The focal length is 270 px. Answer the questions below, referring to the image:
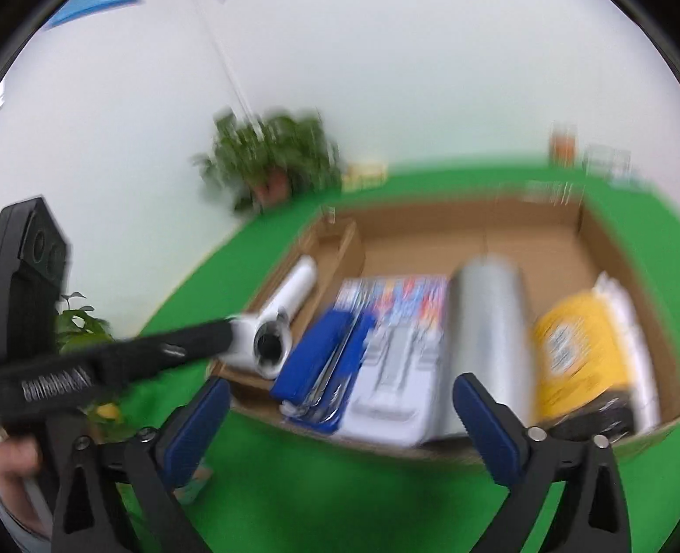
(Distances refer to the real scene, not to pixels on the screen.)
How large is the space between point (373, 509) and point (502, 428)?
0.580 ft

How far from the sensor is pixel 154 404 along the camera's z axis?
14.42 inches

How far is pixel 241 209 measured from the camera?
948 millimetres

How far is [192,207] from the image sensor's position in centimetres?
78.0

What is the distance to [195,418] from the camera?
0.074m

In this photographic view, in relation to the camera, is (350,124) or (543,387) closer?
(543,387)

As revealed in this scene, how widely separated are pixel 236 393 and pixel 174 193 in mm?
718

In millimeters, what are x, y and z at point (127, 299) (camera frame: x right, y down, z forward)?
(-615, 50, 608)

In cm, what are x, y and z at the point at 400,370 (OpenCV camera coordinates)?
(5.1, 7.9, 21.5)

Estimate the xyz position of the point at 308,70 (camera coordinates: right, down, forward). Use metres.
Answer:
(-0.102, -0.695, 0.716)

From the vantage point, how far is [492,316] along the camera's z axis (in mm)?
182

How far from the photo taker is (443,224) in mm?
394

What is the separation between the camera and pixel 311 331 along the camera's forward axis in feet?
0.809

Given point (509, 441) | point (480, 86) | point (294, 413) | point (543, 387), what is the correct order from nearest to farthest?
point (509, 441)
point (543, 387)
point (294, 413)
point (480, 86)

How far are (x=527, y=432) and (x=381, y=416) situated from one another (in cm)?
14.0

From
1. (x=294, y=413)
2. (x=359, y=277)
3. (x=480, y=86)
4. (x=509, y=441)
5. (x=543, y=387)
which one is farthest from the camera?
(x=480, y=86)

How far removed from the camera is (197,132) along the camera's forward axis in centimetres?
72.7

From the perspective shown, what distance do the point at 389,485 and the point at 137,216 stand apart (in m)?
0.845

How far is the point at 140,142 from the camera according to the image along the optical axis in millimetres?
568

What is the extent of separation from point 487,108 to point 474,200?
1.705 ft

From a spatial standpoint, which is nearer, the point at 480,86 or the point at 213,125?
the point at 480,86

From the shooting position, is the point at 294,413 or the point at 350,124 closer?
the point at 294,413

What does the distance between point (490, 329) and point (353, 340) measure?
127 millimetres
